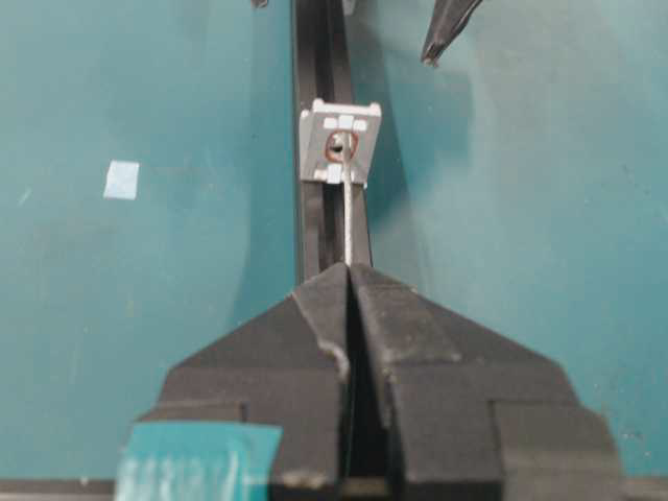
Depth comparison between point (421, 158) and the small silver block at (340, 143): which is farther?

Point (421, 158)

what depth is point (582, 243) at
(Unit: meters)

0.26 m

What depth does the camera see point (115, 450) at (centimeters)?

18 cm

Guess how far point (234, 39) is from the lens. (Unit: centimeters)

31 cm

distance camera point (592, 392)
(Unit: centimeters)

22 cm

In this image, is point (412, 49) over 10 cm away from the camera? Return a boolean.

True

